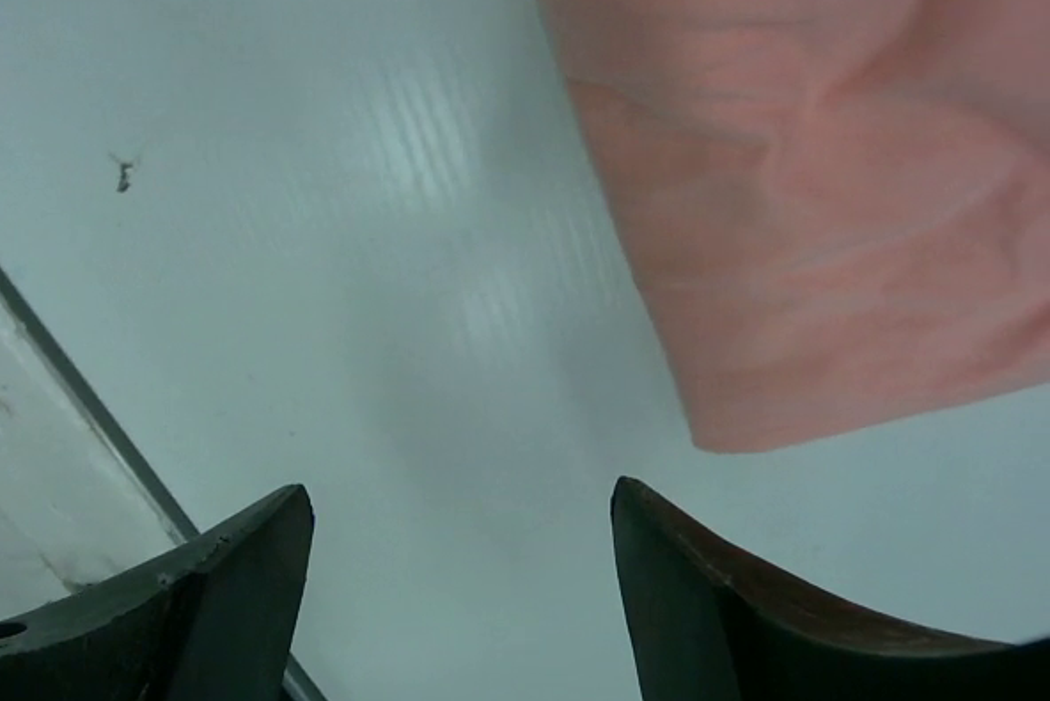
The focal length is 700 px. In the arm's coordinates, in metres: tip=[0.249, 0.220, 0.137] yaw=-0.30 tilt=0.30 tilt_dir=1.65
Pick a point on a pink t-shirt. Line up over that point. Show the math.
Pink t-shirt: pixel (820, 146)
Spot straight below the gripper: (506, 279)
Error right in the image ≈ 0.080 m
Error up in the image ≈ 0.055 m
Image right, in the arm's axes = (cos(yaw), sin(yaw)) = (cos(-0.30), sin(-0.30)) = (0.955, -0.296)
Image up, in the arm's axes = (-sin(yaw), cos(yaw)) = (0.296, 0.955)
Move = error right × image right + error up × image up = 0.080 × (0.955, -0.296) + 0.055 × (0.296, 0.955) = (0.093, 0.029) m
Target = tip + move = (0.249, 0.220) + (0.093, 0.029) = (0.342, 0.249) m
Length of the move = √(0.093² + 0.029²) = 0.097 m
Lined up before the move (within 0.02 m)? 0.097 ≥ 0.02, so no
